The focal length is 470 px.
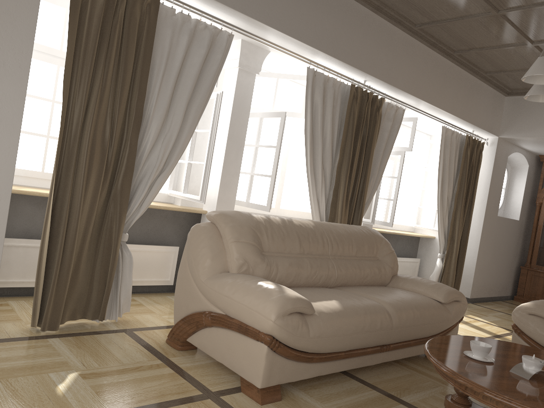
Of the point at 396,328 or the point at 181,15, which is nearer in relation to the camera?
the point at 396,328

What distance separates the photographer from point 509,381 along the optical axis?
7.03 ft

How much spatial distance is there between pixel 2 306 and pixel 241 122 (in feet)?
7.65

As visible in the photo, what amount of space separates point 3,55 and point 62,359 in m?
1.63

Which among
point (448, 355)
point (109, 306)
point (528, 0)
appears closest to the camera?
point (448, 355)

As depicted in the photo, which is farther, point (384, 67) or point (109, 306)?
point (384, 67)

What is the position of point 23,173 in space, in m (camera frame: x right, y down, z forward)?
(-1.85, -0.22, 3.50)

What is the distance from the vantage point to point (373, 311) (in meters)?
2.92

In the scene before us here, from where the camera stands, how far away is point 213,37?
3472 millimetres

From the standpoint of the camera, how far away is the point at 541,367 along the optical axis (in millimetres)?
2243

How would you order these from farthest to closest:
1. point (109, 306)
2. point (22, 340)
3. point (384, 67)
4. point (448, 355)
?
point (384, 67) → point (109, 306) → point (22, 340) → point (448, 355)

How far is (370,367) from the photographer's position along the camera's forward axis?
10.5 feet

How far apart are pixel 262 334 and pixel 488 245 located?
17.3ft

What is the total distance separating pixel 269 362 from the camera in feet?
7.80

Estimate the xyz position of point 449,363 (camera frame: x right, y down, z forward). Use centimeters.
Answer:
(85, 77, 227)

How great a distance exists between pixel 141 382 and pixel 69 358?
0.46 meters

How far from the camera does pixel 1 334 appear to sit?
8.89 feet

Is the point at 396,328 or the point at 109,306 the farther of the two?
the point at 109,306

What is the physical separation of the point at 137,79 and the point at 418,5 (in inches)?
103

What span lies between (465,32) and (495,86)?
69.7 inches

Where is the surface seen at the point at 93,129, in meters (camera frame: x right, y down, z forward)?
(-1.10, -0.46, 2.91)

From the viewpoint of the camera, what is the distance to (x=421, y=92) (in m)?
5.04

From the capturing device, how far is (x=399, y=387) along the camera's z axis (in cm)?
292
